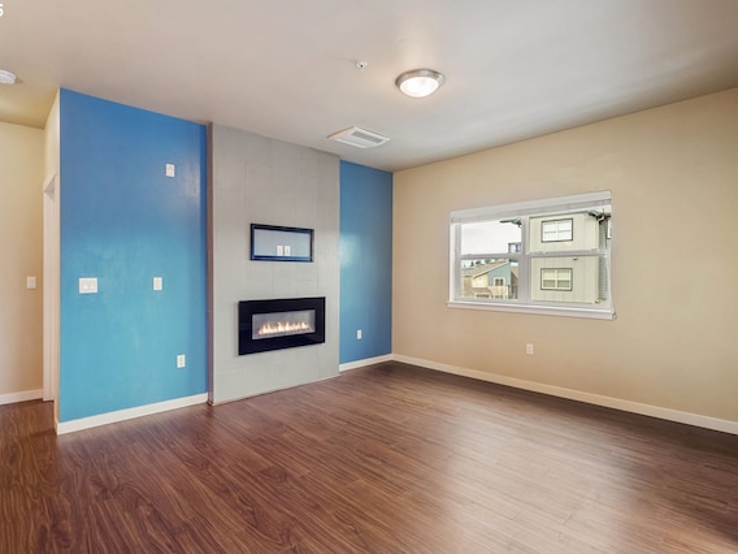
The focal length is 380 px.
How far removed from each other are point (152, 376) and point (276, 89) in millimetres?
2834

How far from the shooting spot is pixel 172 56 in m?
2.58

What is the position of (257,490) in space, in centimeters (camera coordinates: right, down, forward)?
(-68, 130, 229)

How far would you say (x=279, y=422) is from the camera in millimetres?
3374

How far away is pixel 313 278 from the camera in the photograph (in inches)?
184

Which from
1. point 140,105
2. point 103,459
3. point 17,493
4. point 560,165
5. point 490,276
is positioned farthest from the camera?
point 490,276

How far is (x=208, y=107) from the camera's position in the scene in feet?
11.2

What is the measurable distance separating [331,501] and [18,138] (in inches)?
178

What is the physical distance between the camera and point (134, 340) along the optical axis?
342 cm

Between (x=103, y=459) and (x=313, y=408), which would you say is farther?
(x=313, y=408)

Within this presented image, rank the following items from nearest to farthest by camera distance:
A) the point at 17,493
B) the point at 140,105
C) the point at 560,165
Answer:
1. the point at 17,493
2. the point at 140,105
3. the point at 560,165

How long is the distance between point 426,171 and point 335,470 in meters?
4.13

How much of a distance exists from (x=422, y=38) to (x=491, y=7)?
1.46ft

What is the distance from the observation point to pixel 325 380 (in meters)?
4.70

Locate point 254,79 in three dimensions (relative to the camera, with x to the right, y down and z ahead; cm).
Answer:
(-90, -154, 294)

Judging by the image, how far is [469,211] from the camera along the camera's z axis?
4889 mm

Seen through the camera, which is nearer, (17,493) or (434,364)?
(17,493)

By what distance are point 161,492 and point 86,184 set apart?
255 centimetres

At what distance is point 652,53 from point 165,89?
3626 mm

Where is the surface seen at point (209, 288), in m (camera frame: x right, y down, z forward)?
(-1.65, 0.11, 3.88)

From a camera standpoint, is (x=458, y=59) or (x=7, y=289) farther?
(x=7, y=289)

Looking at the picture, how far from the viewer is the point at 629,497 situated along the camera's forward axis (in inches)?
90.1

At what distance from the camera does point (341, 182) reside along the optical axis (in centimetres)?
515
